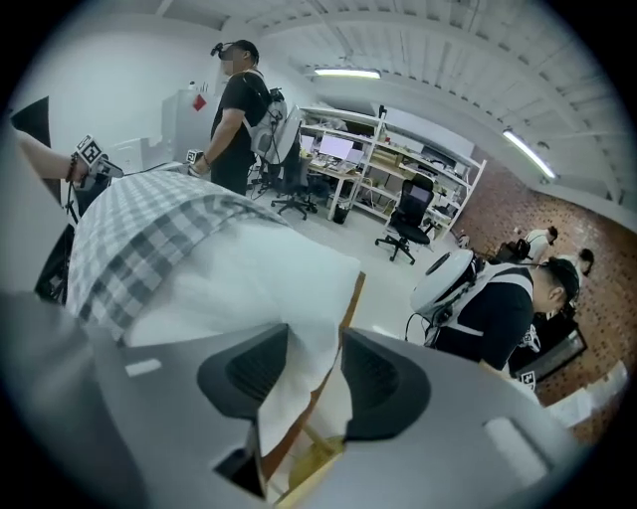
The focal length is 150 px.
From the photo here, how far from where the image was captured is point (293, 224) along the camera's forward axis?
1.747 m
